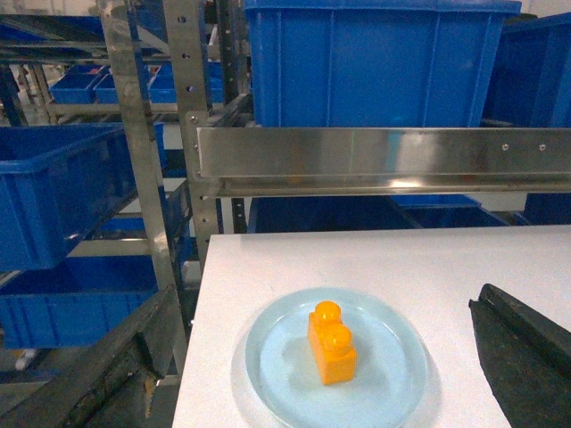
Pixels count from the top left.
**Question:** How distant is the yellow block @ (x=332, y=343) from the surface at (x=16, y=378)?
[A] 0.944 m [B] 0.464 m
**Answer:** A

**Question:** Distance of the surface at (x=81, y=191) from the lens?
[A] 1.313 m [B] 2.675 m [C] 0.316 m [D] 0.644 m
**Answer:** D

**Question:** What's the camera depth reading for the yellow block @ (x=332, y=343)?
[A] 0.234 m [B] 0.167 m [C] 0.327 m
**Answer:** C

**Question:** the surface at (x=16, y=378) vs the surface at (x=311, y=78), which is further away
[A] the surface at (x=311, y=78) [B] the surface at (x=16, y=378)
**Answer:** B

**Question:** Please tell me the depth of the surface at (x=14, y=296) as seen from the camera.
[A] 0.894 m [B] 1.784 m [C] 3.560 m
**Answer:** A

**Question:** Can you tell how far the surface at (x=515, y=139) is from the camera?
[A] 0.308 m [B] 0.516 m
**Answer:** B

